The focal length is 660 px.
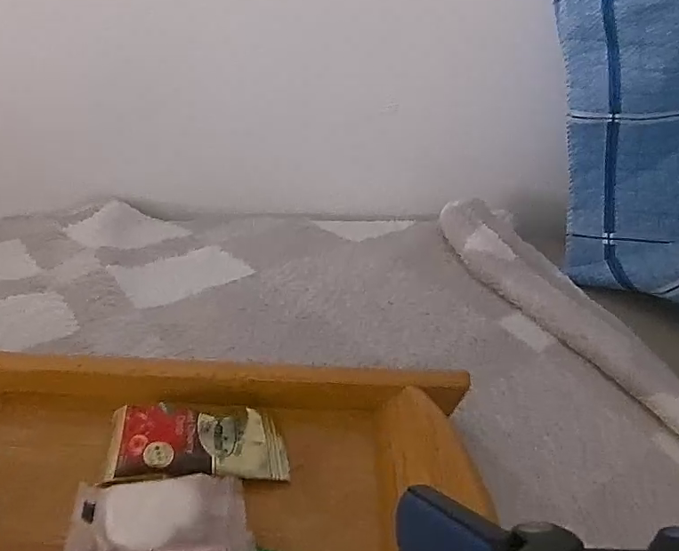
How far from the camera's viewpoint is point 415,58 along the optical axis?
0.470 metres

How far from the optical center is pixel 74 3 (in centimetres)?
42.7

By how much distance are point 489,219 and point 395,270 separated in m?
0.088

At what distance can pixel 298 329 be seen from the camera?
367 mm

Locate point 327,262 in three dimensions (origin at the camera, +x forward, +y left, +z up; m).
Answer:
(0.442, 0.008, 0.009)

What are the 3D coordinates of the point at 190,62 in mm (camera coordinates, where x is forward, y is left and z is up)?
(462, 104, 158)

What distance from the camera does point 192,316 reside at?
1.216 feet

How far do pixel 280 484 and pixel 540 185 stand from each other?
36.7cm

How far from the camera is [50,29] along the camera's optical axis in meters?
0.435

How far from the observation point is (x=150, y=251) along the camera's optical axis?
440 millimetres

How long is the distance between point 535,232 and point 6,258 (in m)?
0.417

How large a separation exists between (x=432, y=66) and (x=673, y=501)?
13.26 inches

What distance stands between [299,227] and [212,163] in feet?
0.285

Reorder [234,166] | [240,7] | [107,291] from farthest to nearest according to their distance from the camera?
[234,166] → [240,7] → [107,291]

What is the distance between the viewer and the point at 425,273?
43.7 cm

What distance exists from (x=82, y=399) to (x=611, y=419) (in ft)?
0.857

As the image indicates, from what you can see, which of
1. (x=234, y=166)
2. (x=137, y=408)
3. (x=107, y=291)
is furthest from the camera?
(x=234, y=166)

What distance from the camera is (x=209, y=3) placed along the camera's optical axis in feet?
1.442

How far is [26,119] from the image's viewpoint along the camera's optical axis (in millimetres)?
469

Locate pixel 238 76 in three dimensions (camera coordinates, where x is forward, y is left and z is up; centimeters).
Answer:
(47.1, 7.0, 14.7)

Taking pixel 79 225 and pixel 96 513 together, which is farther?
pixel 79 225

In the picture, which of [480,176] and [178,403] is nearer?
[178,403]

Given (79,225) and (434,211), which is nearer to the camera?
(79,225)
